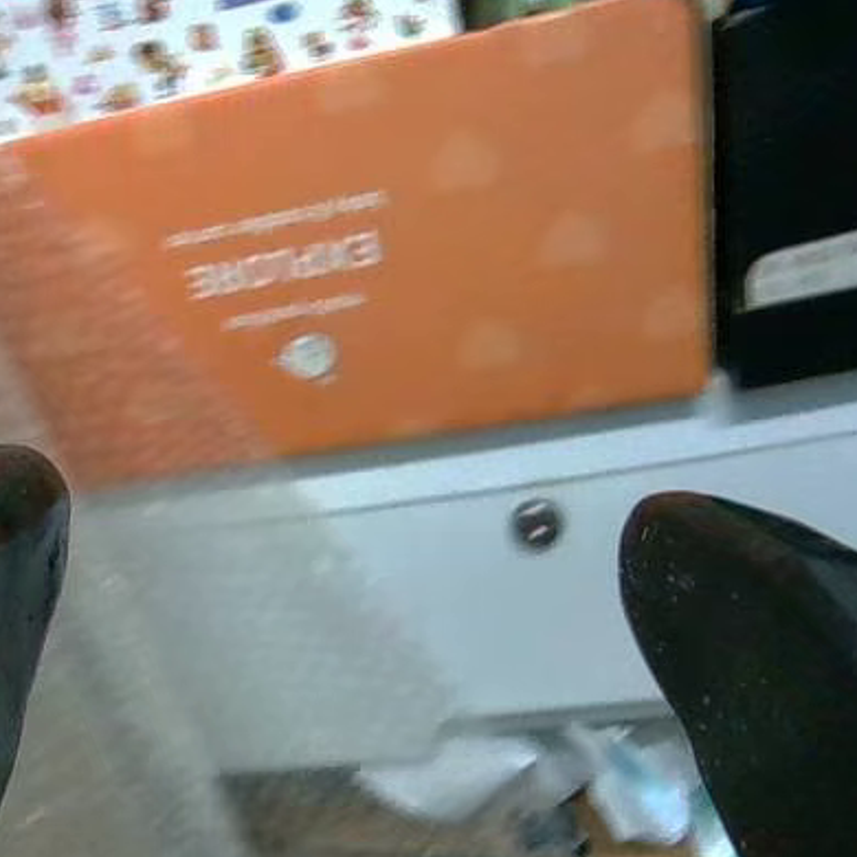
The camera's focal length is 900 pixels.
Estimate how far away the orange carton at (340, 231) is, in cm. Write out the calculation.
Physical size: about 13.5 cm
Endpoints: (303, 72), (390, 440)
Size in the image = sqrt((390 - 303)^2 + (440 - 72)^2) = 378 px
Distance = focal length * physical size / size in the image = 900 * 13.5 / 378 = 32.1 cm
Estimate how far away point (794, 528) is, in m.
0.080
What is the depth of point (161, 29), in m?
0.312
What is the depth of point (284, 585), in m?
0.381
